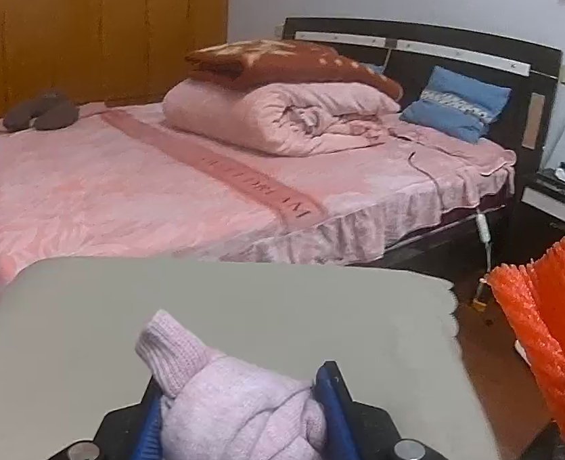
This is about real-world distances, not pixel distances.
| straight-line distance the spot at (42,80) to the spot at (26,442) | 3085 mm |
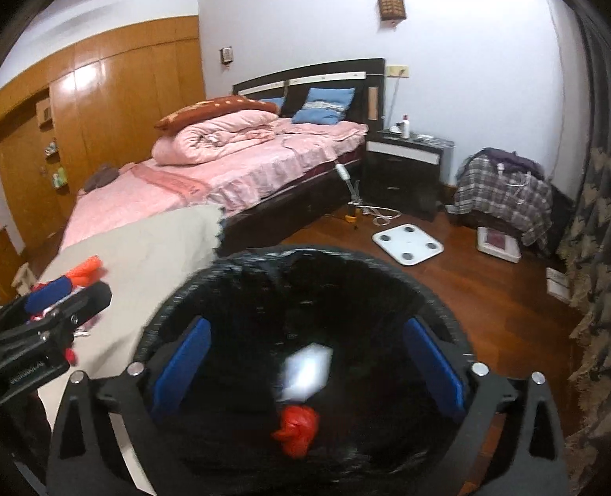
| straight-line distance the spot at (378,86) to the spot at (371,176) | 704 mm |
